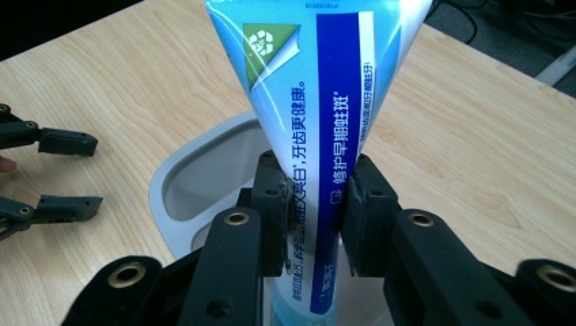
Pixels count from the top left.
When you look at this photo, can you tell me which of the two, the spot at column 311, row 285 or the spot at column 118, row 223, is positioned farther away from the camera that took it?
The spot at column 118, row 223.
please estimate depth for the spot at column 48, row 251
22.4 cm.
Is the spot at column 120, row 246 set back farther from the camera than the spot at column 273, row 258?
Yep.
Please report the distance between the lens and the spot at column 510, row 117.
28.6 cm.
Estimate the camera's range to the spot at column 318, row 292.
9.3 cm.
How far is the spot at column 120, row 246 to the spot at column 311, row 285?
19.4 cm.
